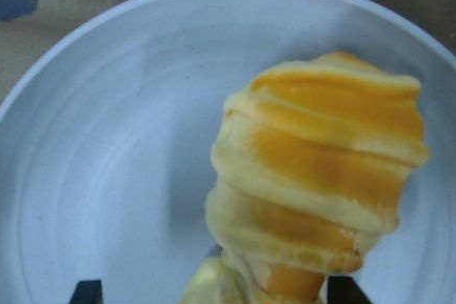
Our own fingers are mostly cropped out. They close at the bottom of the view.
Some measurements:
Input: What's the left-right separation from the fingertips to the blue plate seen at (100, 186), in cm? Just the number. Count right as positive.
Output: -4.2
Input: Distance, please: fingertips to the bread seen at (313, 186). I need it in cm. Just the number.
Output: 5.1
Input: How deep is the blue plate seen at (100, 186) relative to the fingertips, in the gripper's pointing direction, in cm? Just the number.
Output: 3.7
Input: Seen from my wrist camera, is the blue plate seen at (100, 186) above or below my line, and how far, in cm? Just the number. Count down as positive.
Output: -2.8
